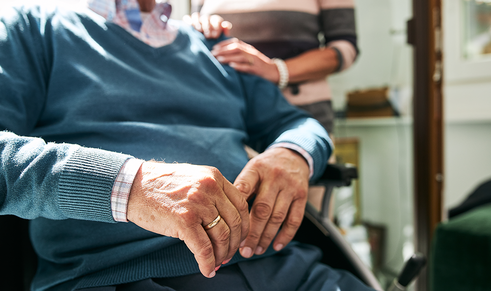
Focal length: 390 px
How far is the plaid shirt cuff seen at (123, 188) from where the picture was taken? Roughly is fine.
Answer: Approx. 17 inches
